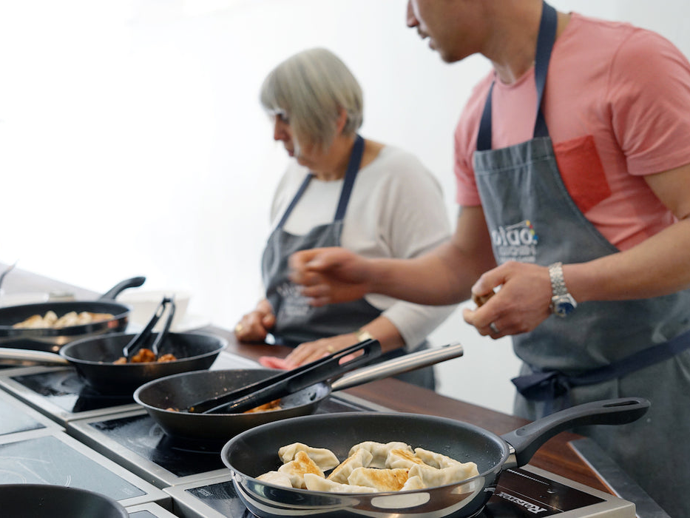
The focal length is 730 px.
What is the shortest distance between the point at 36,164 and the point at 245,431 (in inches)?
323

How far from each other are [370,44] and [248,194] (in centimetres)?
159

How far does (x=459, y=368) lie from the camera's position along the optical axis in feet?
11.6

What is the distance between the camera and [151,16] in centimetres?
594

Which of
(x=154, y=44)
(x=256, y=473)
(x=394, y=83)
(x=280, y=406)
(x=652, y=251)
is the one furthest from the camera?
(x=154, y=44)

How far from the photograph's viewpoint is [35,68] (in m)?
7.68

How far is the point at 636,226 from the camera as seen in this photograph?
1.41 metres

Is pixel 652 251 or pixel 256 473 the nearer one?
pixel 256 473

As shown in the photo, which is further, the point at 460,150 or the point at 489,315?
the point at 460,150

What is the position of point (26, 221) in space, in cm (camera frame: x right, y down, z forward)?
(-374, -44, 847)

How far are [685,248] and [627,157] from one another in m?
0.21

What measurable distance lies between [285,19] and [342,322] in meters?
3.00

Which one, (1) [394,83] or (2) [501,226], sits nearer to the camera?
(2) [501,226]

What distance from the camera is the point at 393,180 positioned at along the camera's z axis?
2171mm

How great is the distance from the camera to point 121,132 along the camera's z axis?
21.7 feet

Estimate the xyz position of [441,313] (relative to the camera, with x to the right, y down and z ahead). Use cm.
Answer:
(28, 16, 212)

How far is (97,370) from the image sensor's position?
1174 mm

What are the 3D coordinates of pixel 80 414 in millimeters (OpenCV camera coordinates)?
(-405, 238, 1104)

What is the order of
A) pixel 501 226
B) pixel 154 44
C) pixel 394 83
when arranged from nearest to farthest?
pixel 501 226
pixel 394 83
pixel 154 44

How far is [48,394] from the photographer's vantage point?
125 cm

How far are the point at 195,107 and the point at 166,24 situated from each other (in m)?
0.84

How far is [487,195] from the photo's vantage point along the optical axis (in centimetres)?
163

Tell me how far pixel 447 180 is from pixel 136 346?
2365 mm
